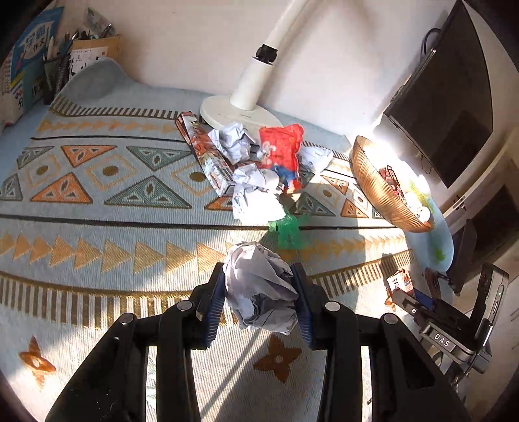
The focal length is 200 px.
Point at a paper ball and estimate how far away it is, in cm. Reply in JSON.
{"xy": [261, 292], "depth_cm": 9.3}
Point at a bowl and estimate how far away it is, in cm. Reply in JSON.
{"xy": [383, 192], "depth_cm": 28.2}
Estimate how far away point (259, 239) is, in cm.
19.2
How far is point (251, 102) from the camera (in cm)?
31.9
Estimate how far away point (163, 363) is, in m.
0.044
